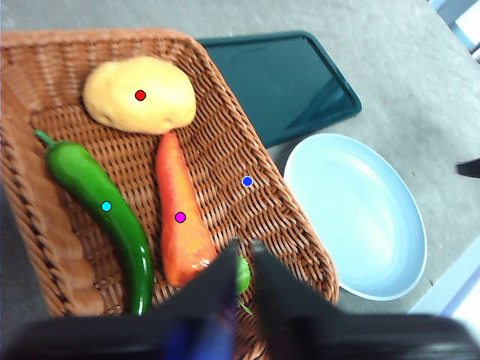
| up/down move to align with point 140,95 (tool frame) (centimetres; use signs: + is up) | 3.9 |
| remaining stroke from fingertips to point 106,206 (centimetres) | 11.3 |
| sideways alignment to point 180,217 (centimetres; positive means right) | -5.1 |
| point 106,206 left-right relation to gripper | left |
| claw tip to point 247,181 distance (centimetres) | 18.3 |
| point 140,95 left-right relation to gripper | left |
